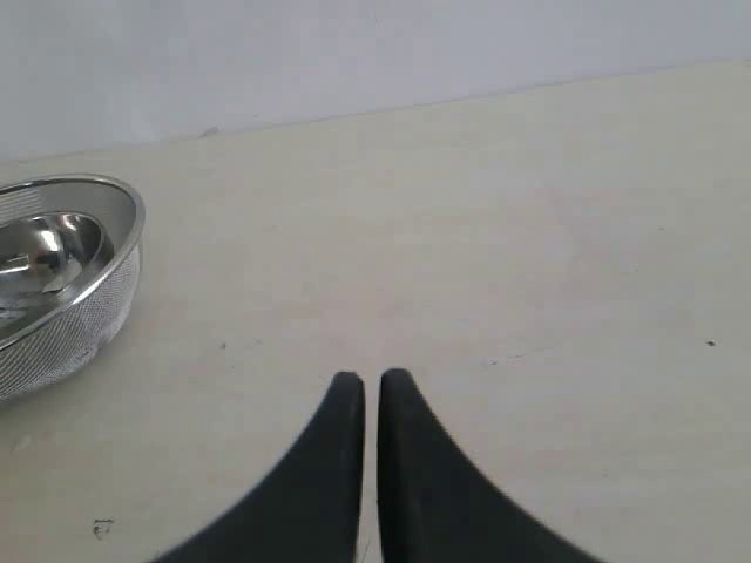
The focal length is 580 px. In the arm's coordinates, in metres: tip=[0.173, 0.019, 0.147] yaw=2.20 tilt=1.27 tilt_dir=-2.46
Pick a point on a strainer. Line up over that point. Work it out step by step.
Strainer: pixel (70, 305)
Where the gripper would land: below the picture
Offset right in the picture ~ -0.178 m
Offset up in the picture ~ 0.159 m
Picture right, in the arm's axes = (cos(yaw), sin(yaw)) = (cos(2.20), sin(2.20)) = (-0.589, 0.808)
Picture up, in the arm's axes = (-sin(yaw), cos(yaw)) = (-0.808, -0.589)
Move = offset right * picture right + offset up * picture up = -0.178 * (-0.589, 0.808) + 0.159 * (-0.808, -0.589) = (-0.024, -0.237) m
New position = tip + move = (0.173, 0.019) + (-0.024, -0.237) = (0.149, -0.218) m
Length of the move = sqrt((-0.024)**2 + (-0.237)**2) = 0.238 m
Lined up before the move (within 0.02 m)? 0.238 >= 0.02, so no
